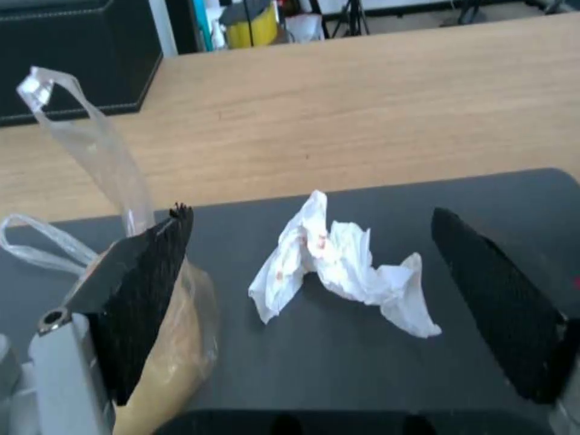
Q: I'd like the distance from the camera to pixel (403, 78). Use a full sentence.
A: The estimated depth of pixel (403, 78) from the camera is 14.4 inches.
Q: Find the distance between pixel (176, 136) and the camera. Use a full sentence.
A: The camera sees pixel (176, 136) at a depth of 12.5 inches.
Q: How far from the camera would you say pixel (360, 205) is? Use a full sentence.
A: The z-distance from the camera to pixel (360, 205) is 9.8 inches.
